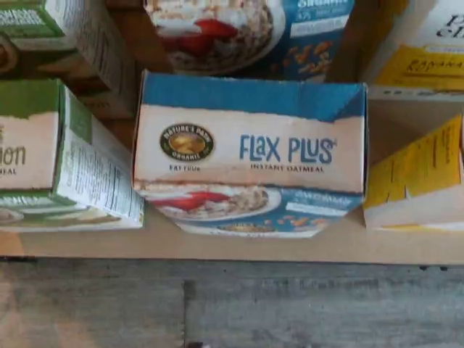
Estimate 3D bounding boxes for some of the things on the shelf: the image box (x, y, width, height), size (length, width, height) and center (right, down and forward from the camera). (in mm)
blue oatmeal box: [133, 73, 235, 165], [122, 80, 204], [13, 5, 332] mm

